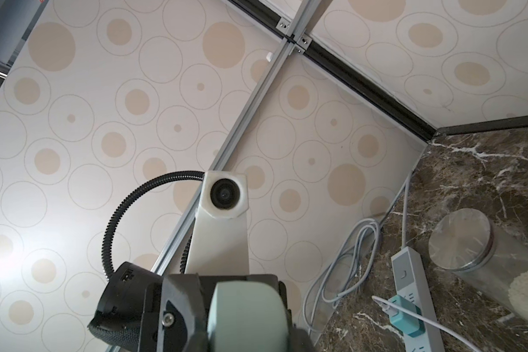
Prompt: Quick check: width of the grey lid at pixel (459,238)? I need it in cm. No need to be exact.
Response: Something like 6 cm.

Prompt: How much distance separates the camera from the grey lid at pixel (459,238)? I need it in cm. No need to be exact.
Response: Roughly 31 cm from the viewpoint.

